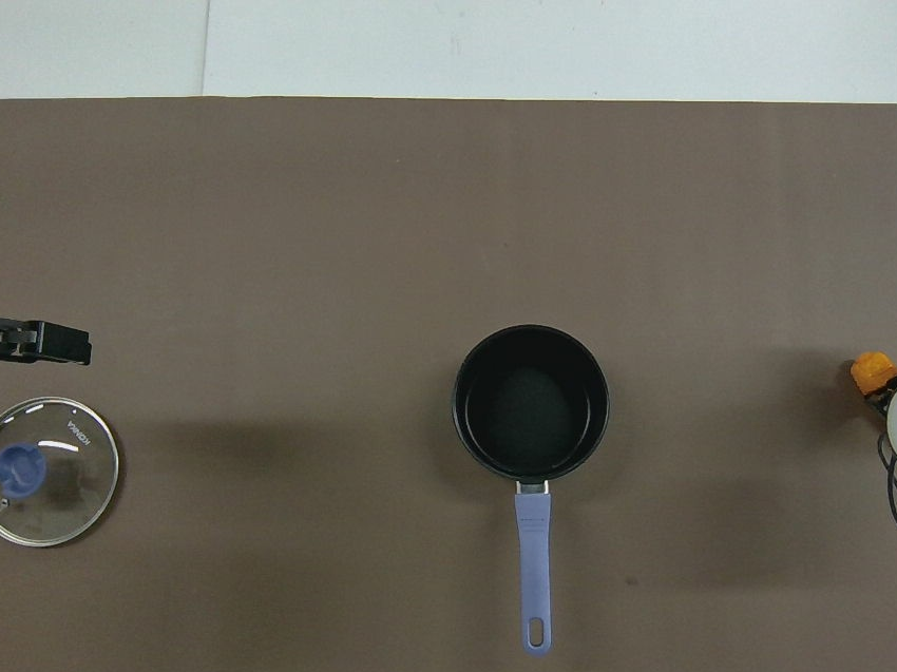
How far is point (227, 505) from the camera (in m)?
0.853
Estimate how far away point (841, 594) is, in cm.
85.2
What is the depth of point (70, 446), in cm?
85.5
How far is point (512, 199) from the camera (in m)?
0.914
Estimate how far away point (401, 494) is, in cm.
86.0
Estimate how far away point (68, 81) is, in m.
0.937
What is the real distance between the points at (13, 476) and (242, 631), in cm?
30.8
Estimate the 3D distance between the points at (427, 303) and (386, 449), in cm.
18.6
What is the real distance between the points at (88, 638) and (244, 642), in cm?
17.4
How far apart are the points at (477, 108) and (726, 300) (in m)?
0.400
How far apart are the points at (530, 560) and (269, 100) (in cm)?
66.0
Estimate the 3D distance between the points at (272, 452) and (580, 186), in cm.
50.3
